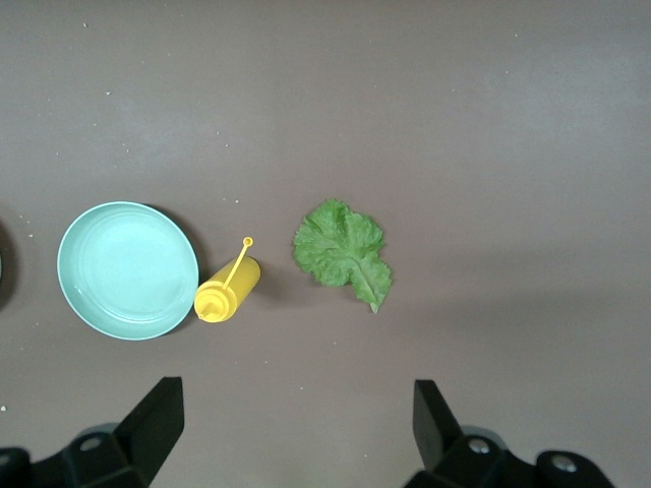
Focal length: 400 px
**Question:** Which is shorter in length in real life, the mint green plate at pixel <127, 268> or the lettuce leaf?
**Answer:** the lettuce leaf

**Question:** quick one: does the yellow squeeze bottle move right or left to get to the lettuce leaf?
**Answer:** right

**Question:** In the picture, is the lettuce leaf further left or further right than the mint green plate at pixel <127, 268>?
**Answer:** right

